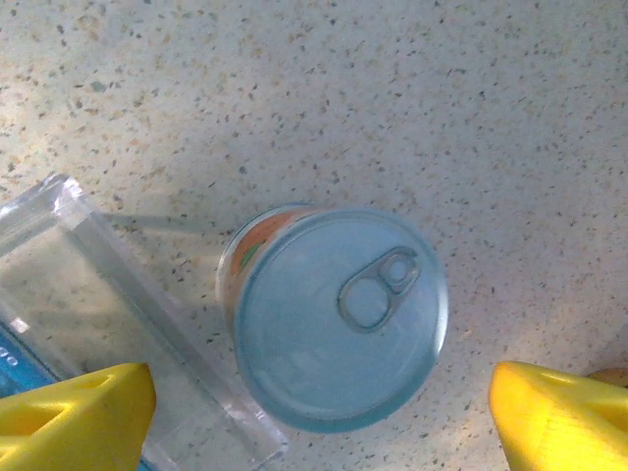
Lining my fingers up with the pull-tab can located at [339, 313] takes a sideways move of 0.6cm right.
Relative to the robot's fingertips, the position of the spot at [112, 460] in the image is lower.
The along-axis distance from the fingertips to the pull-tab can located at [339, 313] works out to 3.3cm.
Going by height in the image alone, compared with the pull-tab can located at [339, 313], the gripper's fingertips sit lower.
